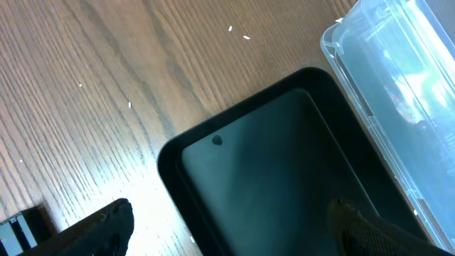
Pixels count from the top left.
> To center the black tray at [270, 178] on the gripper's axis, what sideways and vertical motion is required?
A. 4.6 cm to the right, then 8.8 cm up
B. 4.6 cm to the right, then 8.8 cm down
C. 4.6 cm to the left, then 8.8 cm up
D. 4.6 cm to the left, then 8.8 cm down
B
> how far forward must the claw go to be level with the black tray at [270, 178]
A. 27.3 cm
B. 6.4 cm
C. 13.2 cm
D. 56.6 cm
C
